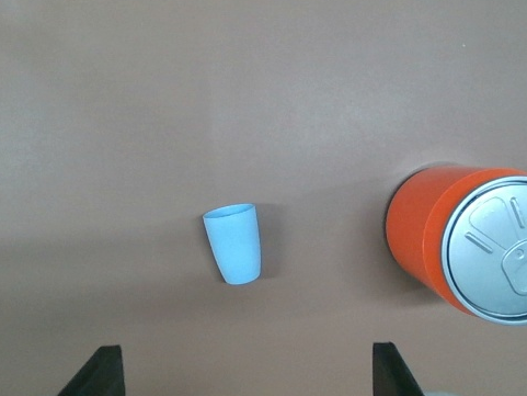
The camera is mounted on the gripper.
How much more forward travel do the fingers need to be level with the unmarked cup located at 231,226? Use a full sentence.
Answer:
For the fingertips to be even with the unmarked cup located at 231,226, the arm must advance 43.8 centimetres.
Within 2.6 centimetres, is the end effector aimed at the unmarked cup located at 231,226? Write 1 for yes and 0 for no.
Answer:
0
